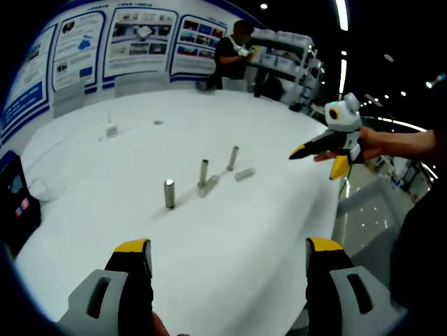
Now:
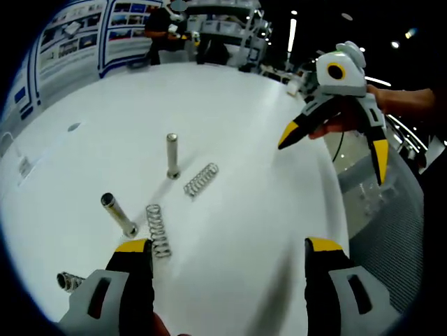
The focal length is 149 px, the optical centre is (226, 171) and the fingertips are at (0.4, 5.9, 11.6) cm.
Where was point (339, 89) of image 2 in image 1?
[335, 126]
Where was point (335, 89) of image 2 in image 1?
[333, 127]
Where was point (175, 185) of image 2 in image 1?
[228, 174]
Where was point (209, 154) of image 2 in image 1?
[252, 163]
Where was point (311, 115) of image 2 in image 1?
[316, 142]
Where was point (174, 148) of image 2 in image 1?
[236, 153]
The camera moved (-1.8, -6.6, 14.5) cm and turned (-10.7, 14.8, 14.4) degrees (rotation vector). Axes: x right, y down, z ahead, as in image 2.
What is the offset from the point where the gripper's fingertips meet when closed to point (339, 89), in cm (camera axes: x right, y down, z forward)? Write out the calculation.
In image 1: (335, 126)
Lens distortion: too large to triangulate
Depth ≈ 14.1 cm
Right of the camera ≈ 16.2 cm
Down from the camera ≈ -11.8 cm
From the fingertips = (right, down, depth) − fingertips = (16.2, -11.8, 14.1) − (0.4, 5.9, 11.6) = (15.8, -17.7, 2.5) cm
Would the fingertips close on that exact spot? no
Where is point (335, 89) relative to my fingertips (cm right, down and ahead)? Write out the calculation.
In image 1: (333, 127)
Lens distortion: too large to triangulate
Depth ≈ 14.7 cm
Right of the camera ≈ 16.0 cm
Down from the camera ≈ -11.9 cm
From the fingertips = (right, down, depth) − fingertips = (16.0, -11.9, 14.7) − (0.4, 5.9, 11.6) = (15.6, -17.8, 3.1) cm
Would the fingertips close on that exact spot? no
